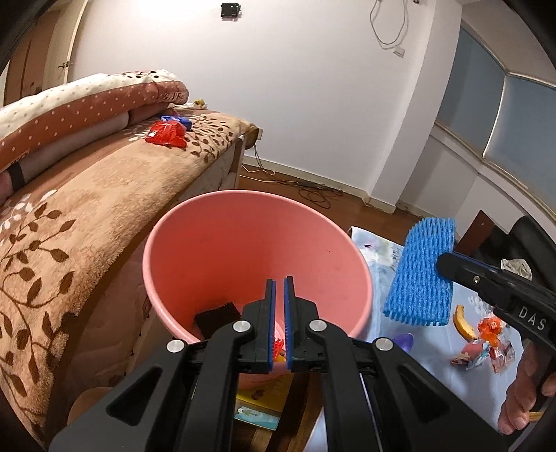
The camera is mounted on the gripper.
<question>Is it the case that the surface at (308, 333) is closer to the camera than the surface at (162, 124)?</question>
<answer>Yes.</answer>
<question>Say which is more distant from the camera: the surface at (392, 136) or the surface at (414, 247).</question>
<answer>The surface at (392, 136).</answer>
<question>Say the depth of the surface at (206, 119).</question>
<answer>63.0 cm.</answer>
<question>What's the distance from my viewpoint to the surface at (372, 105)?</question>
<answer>131.8 cm.</answer>
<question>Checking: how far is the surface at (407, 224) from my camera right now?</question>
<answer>167.3 cm.</answer>
